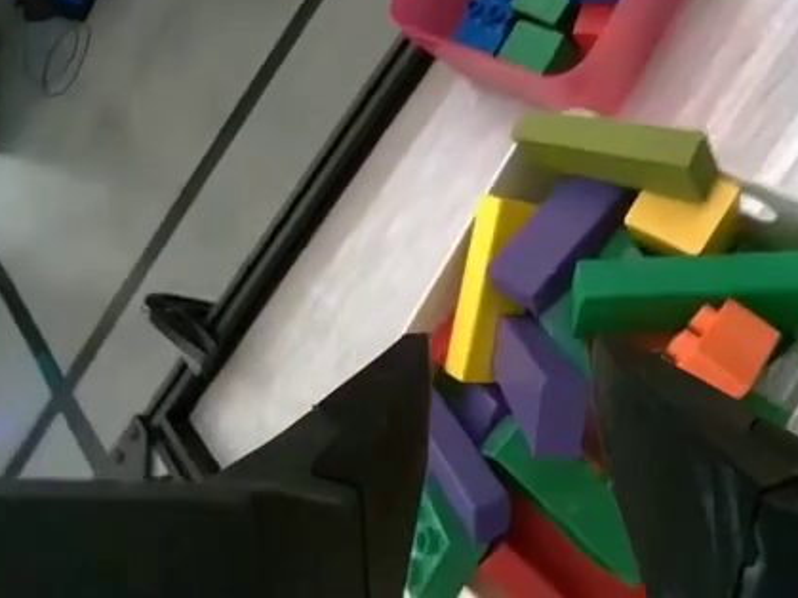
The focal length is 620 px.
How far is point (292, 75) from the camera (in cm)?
170.9
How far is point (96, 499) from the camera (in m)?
0.035
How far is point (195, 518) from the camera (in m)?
0.035
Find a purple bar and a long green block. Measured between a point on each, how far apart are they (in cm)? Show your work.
Purple bar: at (570, 227), depth ≈ 23.6 cm
Long green block: at (654, 159), depth ≈ 20.5 cm
Difference in the image plane ≈ 3.0 cm
Depth difference = 23.6 - 20.5 = 3.1 cm
Distance = √(difference in the image plane² + depth difference²) = √(3.0² + 3.1²) = 4.3 cm
